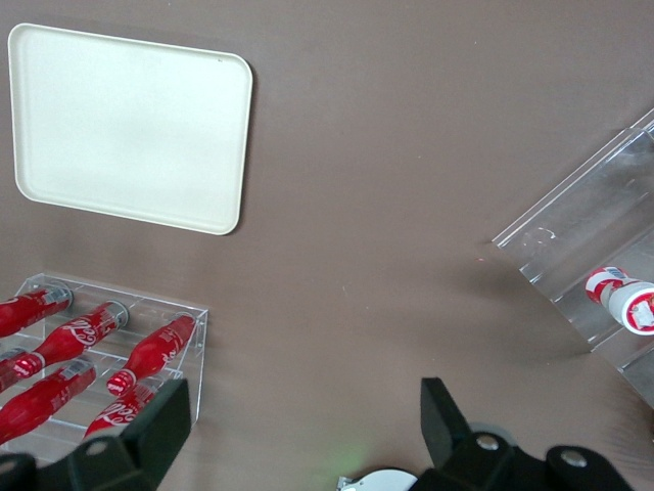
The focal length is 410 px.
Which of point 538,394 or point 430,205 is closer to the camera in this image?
point 430,205

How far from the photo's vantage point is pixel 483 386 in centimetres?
64.4

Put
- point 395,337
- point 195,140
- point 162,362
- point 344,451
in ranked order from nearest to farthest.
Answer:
point 162,362 < point 195,140 < point 395,337 < point 344,451

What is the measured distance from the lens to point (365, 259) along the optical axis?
0.613 metres

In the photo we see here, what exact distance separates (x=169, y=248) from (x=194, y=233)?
4.9cm

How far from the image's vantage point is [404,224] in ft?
1.954

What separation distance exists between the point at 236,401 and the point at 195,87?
1.645ft

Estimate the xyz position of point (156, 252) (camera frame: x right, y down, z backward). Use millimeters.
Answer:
(-278, 15, -640)

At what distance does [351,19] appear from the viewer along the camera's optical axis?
53.7cm

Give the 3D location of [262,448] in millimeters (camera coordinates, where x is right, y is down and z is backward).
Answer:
(-123, 355, -702)

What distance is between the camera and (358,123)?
0.567m

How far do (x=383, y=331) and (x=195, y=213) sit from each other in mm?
343

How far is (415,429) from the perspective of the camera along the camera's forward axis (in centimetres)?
67.4

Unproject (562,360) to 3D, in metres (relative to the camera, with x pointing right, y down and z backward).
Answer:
(0.350, 0.180, -0.624)

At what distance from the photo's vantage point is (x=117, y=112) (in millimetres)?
594

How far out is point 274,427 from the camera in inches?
27.19

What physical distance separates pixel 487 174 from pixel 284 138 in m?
0.291

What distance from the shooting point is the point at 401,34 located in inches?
21.07

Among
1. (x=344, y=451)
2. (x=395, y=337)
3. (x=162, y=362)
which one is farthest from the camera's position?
(x=344, y=451)

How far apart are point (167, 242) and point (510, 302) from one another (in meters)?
0.532

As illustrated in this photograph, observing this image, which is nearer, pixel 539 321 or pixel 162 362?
pixel 162 362

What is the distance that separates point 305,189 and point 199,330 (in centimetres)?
28.9

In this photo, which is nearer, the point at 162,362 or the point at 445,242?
the point at 162,362
